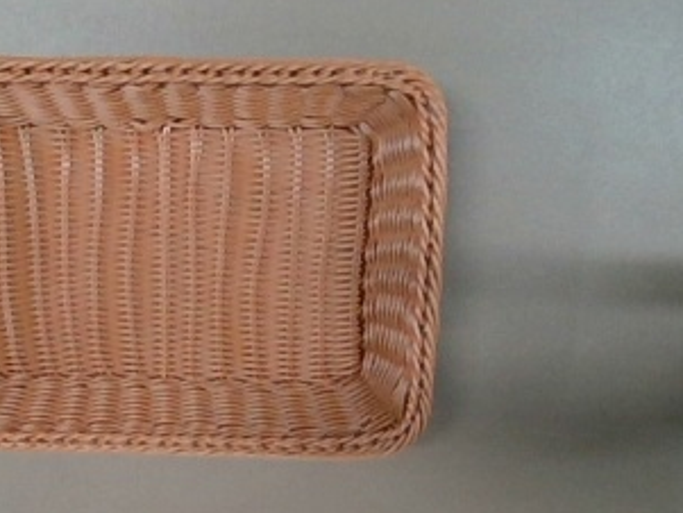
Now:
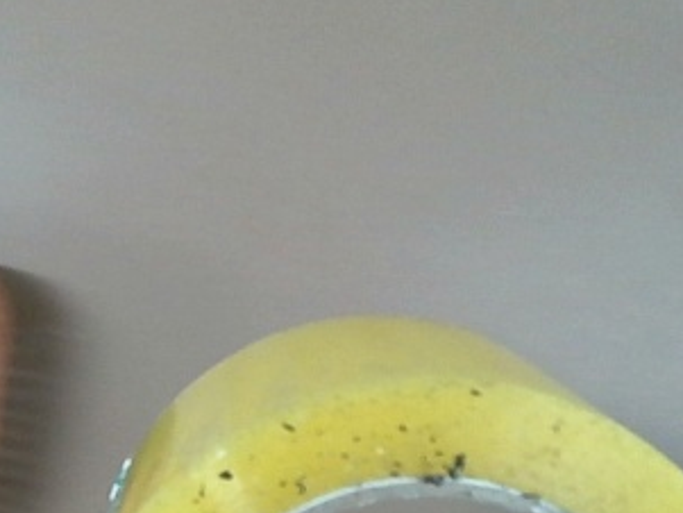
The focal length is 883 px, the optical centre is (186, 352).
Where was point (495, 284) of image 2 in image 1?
out of view
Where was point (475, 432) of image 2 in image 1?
out of view
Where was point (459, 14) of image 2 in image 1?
out of view
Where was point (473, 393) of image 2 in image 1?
out of view
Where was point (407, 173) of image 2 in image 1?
out of view
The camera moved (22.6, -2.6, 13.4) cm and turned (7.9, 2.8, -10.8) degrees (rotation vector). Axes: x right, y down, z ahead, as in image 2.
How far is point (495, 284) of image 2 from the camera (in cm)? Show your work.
In image 1: out of view, so can't triangulate
Depth by eye: about 45.9 cm
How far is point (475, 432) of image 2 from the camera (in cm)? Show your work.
In image 1: out of view, so can't triangulate
Depth by eye: about 12.5 cm
